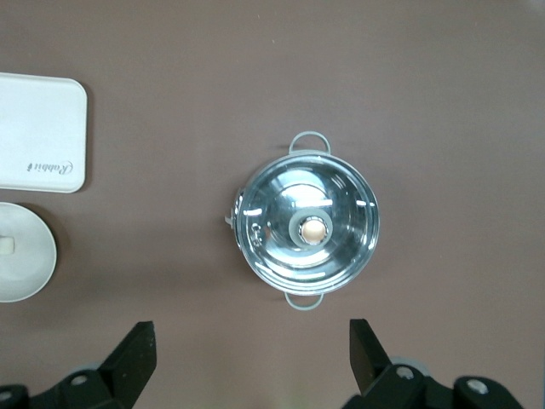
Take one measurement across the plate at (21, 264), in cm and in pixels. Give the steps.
Actual span ≈ 17.6 cm
Edges: (28, 209), (28, 297)
Apparent span = 297 − 209 = 88 px
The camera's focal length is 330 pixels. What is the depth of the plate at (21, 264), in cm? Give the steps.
Distance = focal length × actual span ÷ apparent span = 330 × 17.6 ÷ 88 = 66.0 cm
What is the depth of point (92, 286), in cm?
67.5
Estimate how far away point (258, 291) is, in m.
0.692
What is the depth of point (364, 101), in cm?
66.8
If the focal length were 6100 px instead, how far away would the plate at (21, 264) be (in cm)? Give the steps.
Distance = focal length × actual span ÷ apparent span = 6100 × 17.6 ÷ 88 = 1220.0 cm
